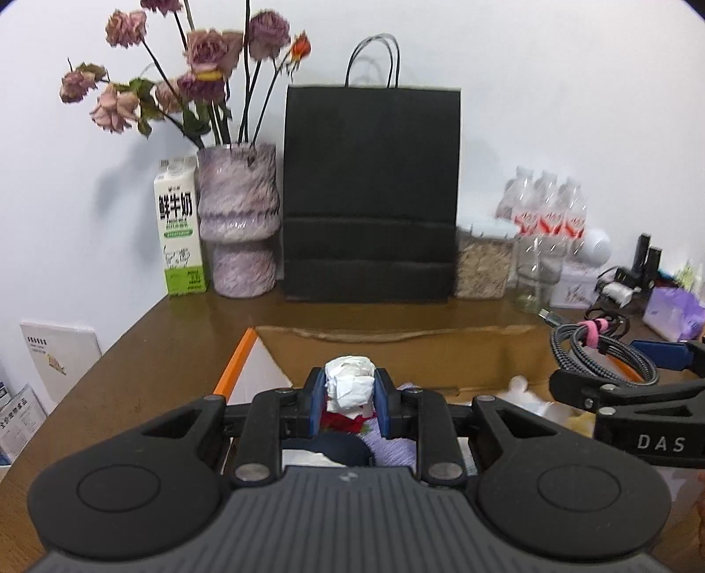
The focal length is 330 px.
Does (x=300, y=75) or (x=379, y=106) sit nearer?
(x=379, y=106)

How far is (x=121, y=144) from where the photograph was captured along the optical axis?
51.5 centimetres

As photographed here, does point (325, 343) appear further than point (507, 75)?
No

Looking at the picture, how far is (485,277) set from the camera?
508 mm

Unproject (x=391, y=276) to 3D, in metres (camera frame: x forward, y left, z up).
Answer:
(0.498, -0.063, 0.027)

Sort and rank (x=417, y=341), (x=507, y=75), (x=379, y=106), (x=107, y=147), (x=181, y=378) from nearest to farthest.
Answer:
(x=417, y=341)
(x=181, y=378)
(x=379, y=106)
(x=507, y=75)
(x=107, y=147)

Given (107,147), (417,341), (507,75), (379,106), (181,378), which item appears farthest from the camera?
(107,147)

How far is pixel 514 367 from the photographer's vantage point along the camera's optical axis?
0.30m

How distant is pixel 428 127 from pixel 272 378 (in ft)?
1.27

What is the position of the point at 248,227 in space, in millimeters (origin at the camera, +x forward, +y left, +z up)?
(467, 151, 100)

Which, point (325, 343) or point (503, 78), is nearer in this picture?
point (325, 343)

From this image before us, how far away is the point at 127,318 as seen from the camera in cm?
67.1

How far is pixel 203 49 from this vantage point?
28.2 centimetres

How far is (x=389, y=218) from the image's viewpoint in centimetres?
47.1

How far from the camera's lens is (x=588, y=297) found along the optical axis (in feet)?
1.60

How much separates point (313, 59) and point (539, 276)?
21.21 inches

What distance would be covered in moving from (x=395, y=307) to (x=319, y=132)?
0.28m

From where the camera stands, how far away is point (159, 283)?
0.64m

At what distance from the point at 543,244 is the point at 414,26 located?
461 millimetres

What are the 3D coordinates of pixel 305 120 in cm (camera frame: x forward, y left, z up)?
(42.4, 6.5, 25.0)

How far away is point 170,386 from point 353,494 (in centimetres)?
32.4

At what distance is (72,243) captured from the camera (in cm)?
59.4

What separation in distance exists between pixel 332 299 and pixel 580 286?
1.451 feet
